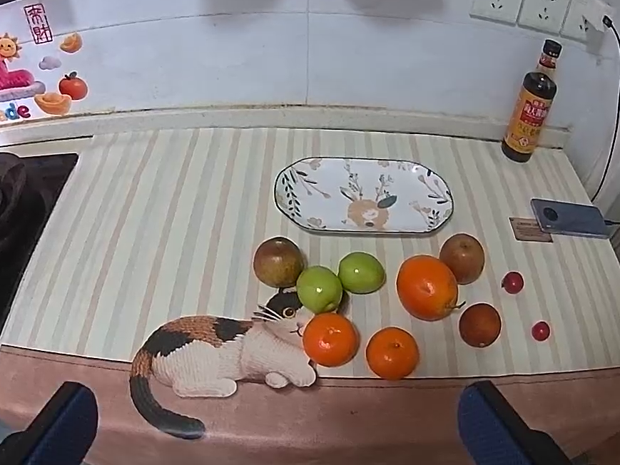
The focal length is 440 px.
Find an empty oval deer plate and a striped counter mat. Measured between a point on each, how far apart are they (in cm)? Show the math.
Empty oval deer plate: at (363, 196), depth ~ 67.4 cm
Striped counter mat: at (167, 214), depth ~ 67.2 cm
Gap in the image plane ~ 30.9 cm
Depth gap = 67.4 - 67.2 = 0.2 cm
Straight-line distance = sqrt(gap in the image plane**2 + depth gap**2) = sqrt(30.9**2 + 0.2**2) = 30.9 cm
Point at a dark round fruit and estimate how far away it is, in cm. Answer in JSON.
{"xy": [481, 324], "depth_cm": 49.3}
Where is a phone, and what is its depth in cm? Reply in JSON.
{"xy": [570, 219], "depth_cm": 63.9}
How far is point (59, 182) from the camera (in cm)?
73.0
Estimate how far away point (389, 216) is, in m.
0.646
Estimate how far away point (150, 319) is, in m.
0.562
